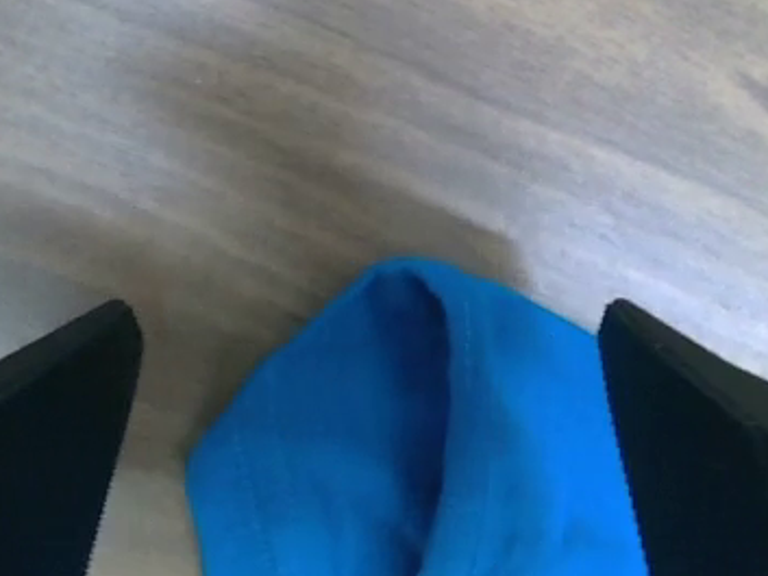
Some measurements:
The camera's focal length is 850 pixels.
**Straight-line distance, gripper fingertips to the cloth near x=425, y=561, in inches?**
approximately 2.3 in

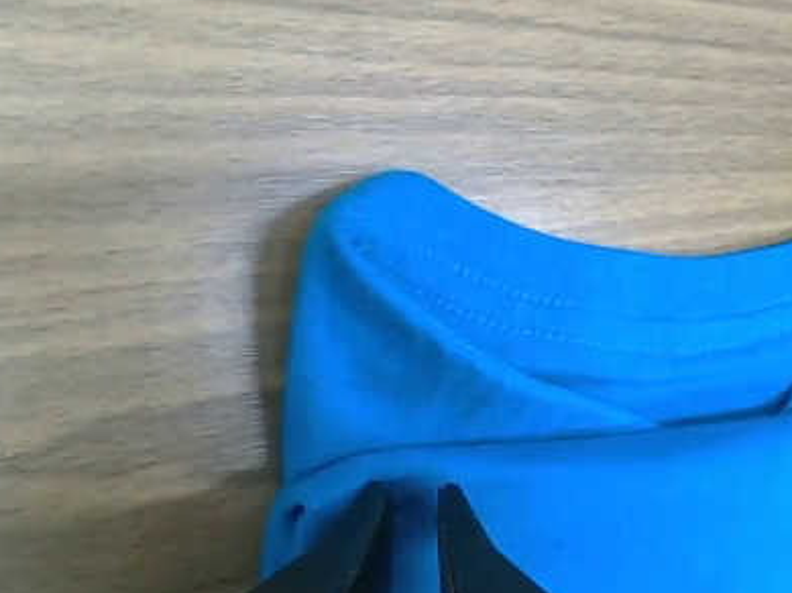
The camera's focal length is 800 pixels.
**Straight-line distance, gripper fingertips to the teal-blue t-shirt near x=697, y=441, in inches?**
approximately 2.9 in

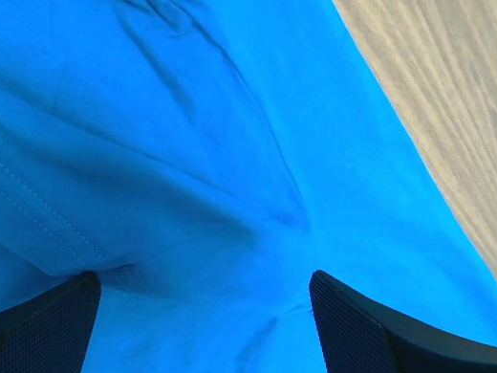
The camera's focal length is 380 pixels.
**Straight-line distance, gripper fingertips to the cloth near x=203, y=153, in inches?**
approximately 2.1 in

